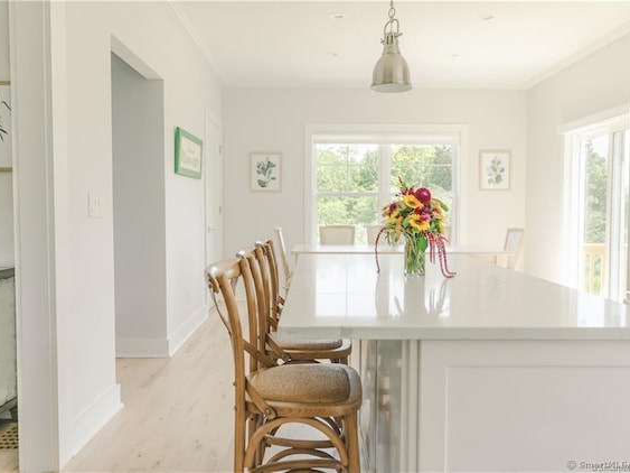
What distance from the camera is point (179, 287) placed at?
4297 millimetres

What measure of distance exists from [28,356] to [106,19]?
1782 mm

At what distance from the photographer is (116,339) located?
3944 mm

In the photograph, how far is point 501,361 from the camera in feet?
4.01

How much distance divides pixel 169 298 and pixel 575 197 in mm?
4206

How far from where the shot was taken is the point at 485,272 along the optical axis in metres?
2.30

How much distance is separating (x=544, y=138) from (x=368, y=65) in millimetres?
2239

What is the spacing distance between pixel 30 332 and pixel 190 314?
2.52 meters

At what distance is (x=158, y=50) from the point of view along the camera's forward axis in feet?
12.2

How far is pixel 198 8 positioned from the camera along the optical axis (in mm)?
3896

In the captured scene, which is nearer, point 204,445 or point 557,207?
point 204,445

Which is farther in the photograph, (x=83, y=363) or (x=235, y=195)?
(x=235, y=195)

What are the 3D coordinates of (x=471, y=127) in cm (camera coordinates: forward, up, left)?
(634, 136, -196)

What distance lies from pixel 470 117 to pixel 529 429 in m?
5.65

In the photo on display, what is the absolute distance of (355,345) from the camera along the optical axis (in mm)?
3155

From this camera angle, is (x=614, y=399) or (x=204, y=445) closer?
(x=614, y=399)

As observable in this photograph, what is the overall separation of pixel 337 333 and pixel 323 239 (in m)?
4.34

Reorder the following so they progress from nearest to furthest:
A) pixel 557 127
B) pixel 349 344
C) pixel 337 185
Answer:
pixel 349 344 < pixel 557 127 < pixel 337 185

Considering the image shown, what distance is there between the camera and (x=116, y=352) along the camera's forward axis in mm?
3938

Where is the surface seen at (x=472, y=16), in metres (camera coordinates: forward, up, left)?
(3.98, 1.72, -1.24)

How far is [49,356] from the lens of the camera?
86.4 inches

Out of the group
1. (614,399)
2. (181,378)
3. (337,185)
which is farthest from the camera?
(337,185)

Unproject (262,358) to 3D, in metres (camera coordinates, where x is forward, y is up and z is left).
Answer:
(1.76, -0.42, 0.18)
